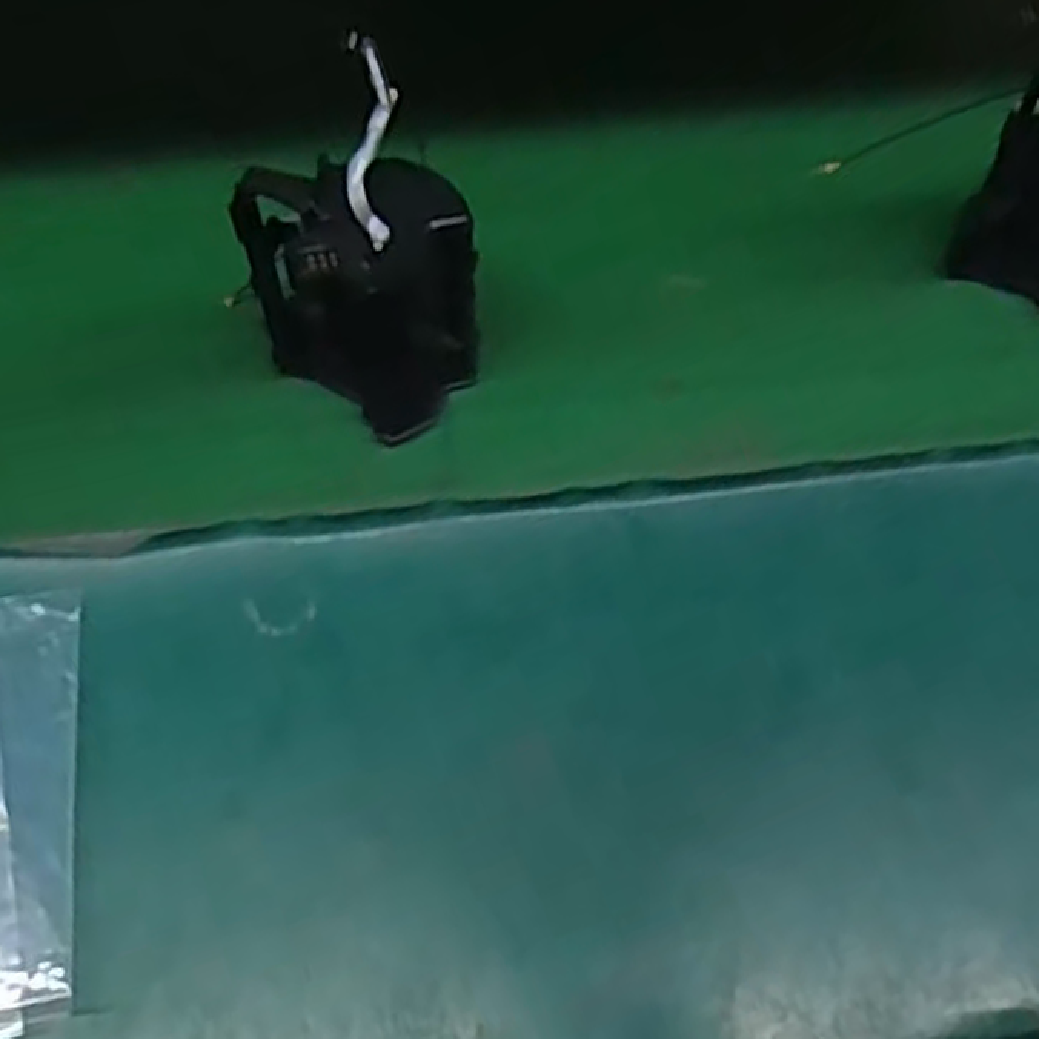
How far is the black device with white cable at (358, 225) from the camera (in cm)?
27.7
